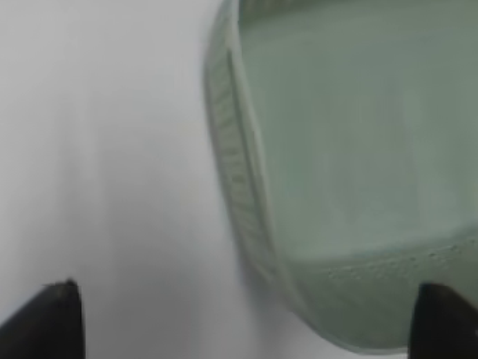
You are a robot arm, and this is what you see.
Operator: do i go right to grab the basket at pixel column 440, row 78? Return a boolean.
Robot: true
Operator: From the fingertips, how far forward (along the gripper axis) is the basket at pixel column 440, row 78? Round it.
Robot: about 8 inches
